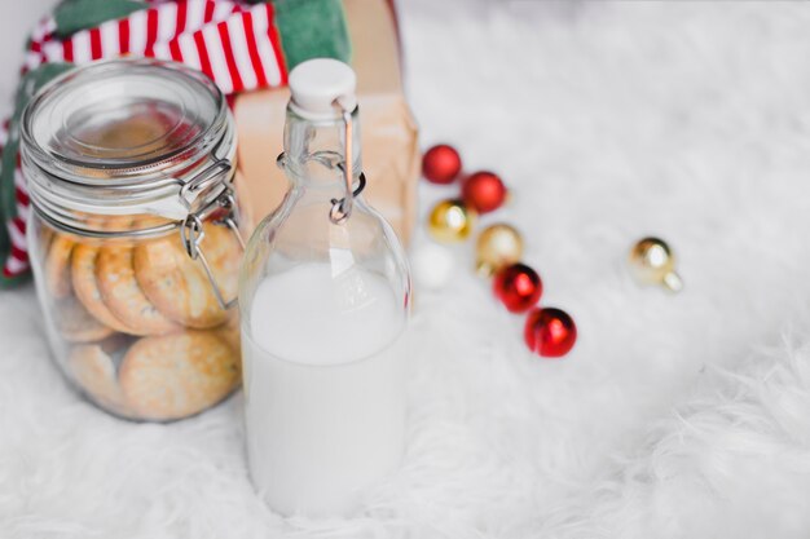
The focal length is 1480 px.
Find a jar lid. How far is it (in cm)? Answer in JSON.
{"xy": [127, 138], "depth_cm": 65.0}
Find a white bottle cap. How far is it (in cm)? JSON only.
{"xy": [322, 88], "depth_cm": 55.9}
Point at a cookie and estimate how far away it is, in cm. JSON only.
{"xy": [177, 374], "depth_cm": 67.4}
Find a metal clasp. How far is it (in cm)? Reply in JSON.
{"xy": [348, 169], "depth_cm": 57.8}
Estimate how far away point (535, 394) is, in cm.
71.3
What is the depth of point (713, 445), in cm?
64.4
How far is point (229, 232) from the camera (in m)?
0.672
